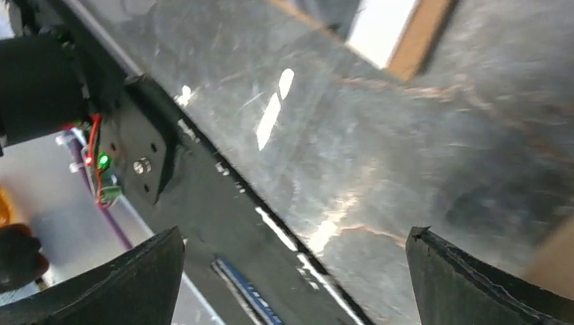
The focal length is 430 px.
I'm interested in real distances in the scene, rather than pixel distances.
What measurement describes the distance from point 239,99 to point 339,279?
0.097 metres

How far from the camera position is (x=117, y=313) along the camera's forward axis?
9.4 centimetres

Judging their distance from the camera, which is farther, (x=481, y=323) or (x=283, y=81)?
(x=283, y=81)

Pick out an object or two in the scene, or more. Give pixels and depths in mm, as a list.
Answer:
- black mounting plate (179, 178): 267 mm

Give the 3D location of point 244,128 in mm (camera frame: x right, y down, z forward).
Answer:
(-20, -16, 209)

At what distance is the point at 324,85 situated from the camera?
0.167 m

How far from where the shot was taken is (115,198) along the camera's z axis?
13.01 inches

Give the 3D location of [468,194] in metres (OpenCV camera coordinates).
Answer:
(0.060, 0.011, 0.140)

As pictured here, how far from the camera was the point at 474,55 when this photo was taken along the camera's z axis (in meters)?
0.124

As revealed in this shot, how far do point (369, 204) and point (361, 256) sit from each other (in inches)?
1.10

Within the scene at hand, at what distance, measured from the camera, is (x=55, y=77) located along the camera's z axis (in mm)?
265

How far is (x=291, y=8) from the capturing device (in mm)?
157

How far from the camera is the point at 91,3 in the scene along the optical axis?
0.883 ft

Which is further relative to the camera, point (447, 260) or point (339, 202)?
point (339, 202)

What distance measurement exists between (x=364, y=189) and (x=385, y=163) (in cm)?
1.6

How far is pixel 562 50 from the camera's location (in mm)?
108

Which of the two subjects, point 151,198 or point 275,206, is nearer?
point 275,206
